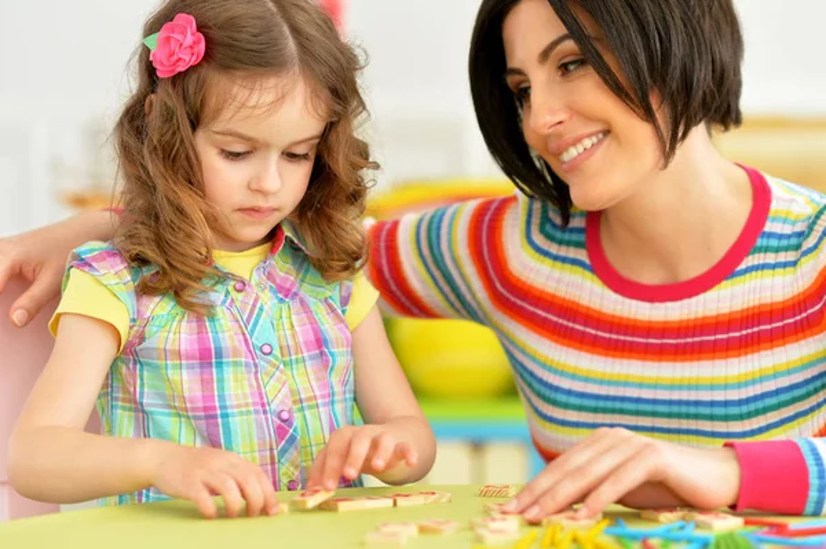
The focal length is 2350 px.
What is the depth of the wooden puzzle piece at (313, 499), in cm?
168.7
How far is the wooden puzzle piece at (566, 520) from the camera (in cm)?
163.0
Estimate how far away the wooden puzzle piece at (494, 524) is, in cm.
161.2
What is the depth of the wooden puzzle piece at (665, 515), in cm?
164.8
